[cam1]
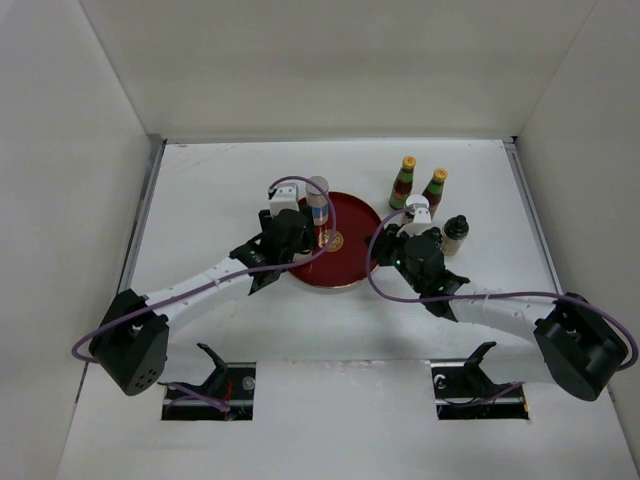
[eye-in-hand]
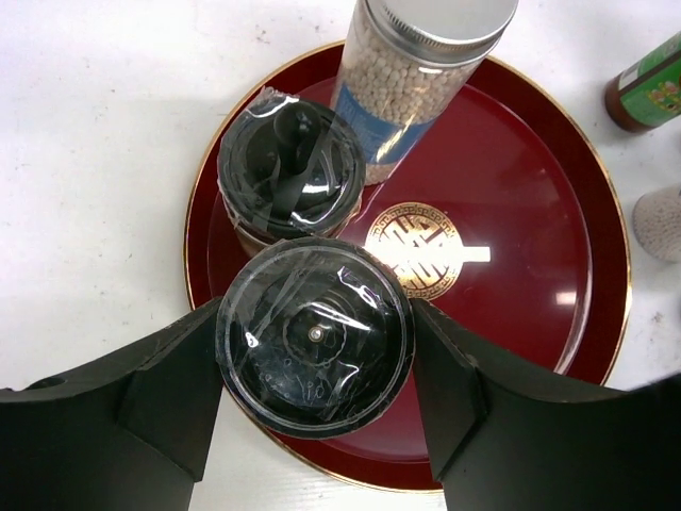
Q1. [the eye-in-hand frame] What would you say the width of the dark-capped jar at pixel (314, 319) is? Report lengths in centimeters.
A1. Approx. 6 cm

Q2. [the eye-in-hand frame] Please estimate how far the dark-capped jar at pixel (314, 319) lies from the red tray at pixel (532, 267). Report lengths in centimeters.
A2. Approx. 23 cm

